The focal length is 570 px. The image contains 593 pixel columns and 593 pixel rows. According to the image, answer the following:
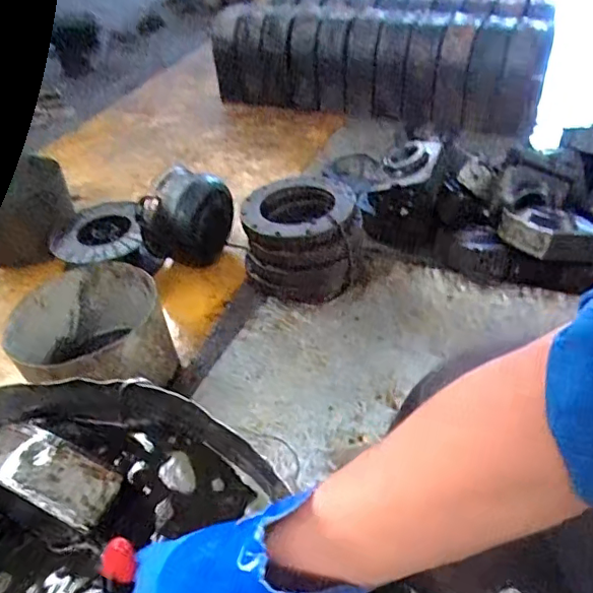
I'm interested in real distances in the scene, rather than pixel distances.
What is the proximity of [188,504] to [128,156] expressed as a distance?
1412 millimetres

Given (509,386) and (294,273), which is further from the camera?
(294,273)

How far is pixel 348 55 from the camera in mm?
1811

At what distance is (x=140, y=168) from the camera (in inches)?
67.01

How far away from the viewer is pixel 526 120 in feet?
6.516

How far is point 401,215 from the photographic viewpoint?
1363mm

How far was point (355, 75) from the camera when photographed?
73.42 inches

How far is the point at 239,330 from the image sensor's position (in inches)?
44.44

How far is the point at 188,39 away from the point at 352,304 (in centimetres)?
187.2

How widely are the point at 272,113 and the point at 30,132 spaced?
926 millimetres

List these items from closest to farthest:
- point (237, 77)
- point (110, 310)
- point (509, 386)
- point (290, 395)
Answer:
point (509, 386)
point (290, 395)
point (110, 310)
point (237, 77)

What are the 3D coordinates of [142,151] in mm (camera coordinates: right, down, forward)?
(-480, -451, 1765)

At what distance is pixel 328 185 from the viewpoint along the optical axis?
4.212ft

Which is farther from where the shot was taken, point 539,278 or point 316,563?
point 539,278

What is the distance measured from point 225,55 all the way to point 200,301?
1.069 meters

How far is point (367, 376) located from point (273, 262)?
302mm

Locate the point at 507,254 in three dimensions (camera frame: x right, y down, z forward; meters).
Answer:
(0.442, -0.088, 1.187)

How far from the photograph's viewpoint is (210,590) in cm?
32.1

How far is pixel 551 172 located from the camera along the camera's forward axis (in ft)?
4.363

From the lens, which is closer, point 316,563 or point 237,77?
point 316,563

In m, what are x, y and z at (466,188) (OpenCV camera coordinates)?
(0.407, -0.259, 1.354)

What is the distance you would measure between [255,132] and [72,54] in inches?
39.21

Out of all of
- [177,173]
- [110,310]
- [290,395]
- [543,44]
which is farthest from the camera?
[543,44]
